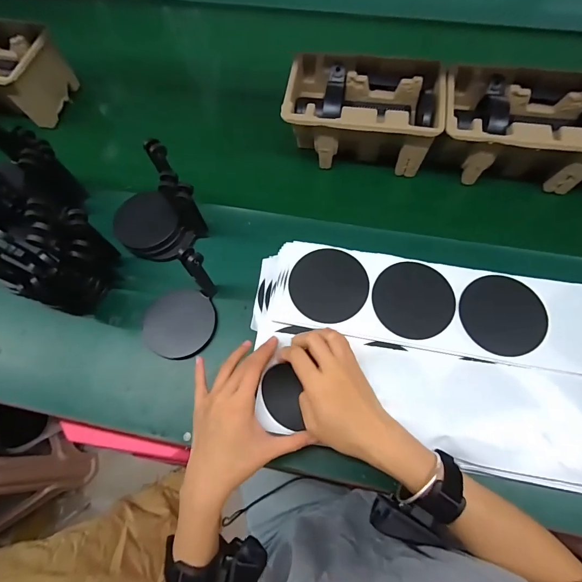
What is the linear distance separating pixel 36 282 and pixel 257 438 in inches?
11.67

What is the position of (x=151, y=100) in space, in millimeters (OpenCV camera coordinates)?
(-391, -537, 1015)

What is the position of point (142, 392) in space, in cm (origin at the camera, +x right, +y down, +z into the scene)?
(-19.6, 13.4, 47.8)

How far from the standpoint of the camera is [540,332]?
391 millimetres

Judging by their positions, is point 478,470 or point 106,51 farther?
point 106,51

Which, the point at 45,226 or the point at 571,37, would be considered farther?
the point at 571,37

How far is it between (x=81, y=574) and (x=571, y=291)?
96.8 centimetres

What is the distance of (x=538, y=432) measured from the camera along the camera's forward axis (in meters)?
0.36

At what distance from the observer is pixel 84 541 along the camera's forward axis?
2.480 ft

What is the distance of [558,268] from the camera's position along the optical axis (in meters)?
0.52

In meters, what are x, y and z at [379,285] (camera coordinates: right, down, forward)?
(0.106, -0.006, 0.423)

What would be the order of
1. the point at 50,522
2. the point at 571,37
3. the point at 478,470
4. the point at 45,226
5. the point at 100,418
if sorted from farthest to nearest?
the point at 50,522 > the point at 571,37 > the point at 100,418 > the point at 45,226 > the point at 478,470

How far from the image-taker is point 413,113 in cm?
54.9

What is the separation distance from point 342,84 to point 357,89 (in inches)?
0.98

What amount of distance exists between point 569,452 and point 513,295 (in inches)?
6.59

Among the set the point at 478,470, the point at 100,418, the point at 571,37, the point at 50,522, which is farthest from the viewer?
the point at 50,522

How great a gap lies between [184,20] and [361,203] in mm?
744

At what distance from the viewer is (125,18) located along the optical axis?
89.9cm

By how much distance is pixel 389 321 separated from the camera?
40.9 centimetres

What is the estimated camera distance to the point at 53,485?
3.266 ft

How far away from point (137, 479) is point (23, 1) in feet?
4.41

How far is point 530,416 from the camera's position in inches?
14.42

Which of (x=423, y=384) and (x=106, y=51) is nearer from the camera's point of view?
(x=423, y=384)
